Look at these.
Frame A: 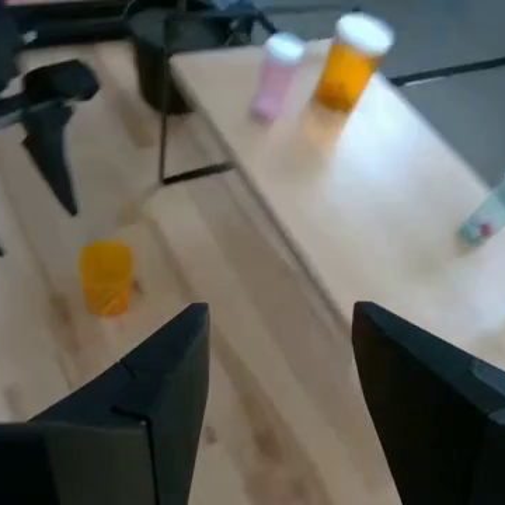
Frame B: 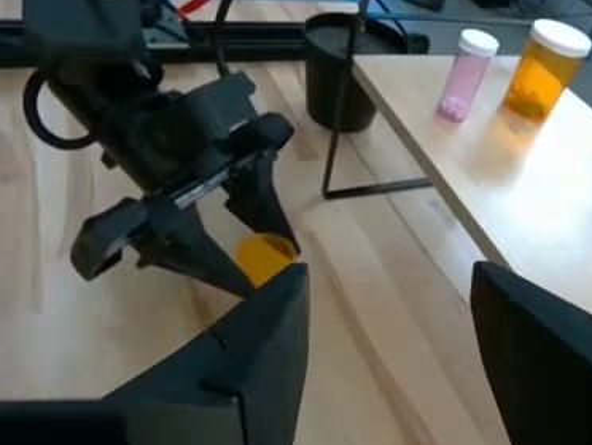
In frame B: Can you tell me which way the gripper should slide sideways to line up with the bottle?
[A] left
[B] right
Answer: [B]
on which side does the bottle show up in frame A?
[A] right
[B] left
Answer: [B]
